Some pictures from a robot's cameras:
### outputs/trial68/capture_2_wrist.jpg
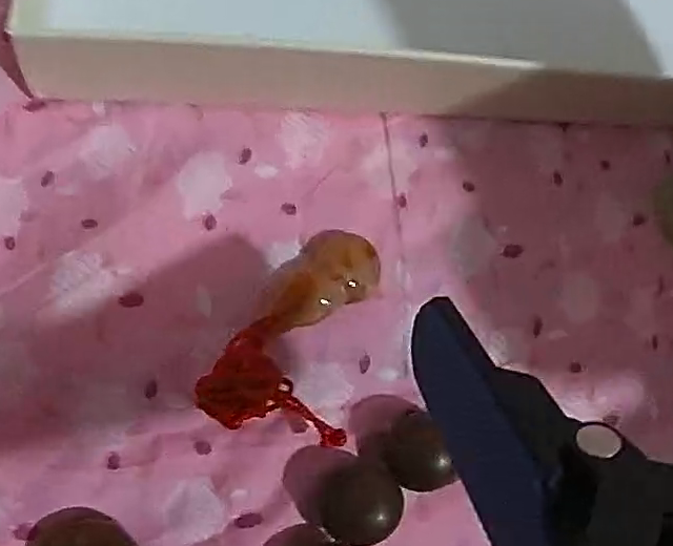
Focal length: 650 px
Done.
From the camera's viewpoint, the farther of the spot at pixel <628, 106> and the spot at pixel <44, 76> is the spot at pixel <628, 106>.
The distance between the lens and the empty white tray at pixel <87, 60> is one hundred forty millimetres.
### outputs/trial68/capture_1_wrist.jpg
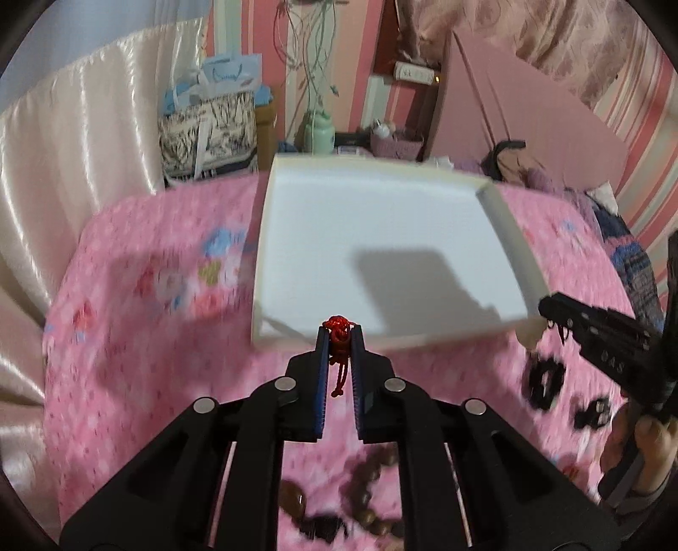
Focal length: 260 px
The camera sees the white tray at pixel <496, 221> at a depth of three hundred thirty-eight millimetres.
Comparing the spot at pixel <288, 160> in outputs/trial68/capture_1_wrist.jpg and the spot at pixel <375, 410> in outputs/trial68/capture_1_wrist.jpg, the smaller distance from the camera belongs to the spot at pixel <375, 410> in outputs/trial68/capture_1_wrist.jpg.
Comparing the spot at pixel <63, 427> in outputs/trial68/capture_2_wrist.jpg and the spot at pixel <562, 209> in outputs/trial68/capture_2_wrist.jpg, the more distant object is the spot at pixel <562, 209> in outputs/trial68/capture_2_wrist.jpg.
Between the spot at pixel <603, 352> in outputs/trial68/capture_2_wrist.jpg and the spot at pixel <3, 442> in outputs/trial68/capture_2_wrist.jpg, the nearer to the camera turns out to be the spot at pixel <3, 442> in outputs/trial68/capture_2_wrist.jpg.
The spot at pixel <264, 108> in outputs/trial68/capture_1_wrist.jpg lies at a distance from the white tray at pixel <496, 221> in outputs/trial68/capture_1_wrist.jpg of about five hundred ninety-two millimetres.
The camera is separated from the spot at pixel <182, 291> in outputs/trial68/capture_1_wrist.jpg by two hundred eight millimetres.
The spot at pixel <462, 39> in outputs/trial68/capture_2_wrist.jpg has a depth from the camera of one hundred ninety-seven millimetres.
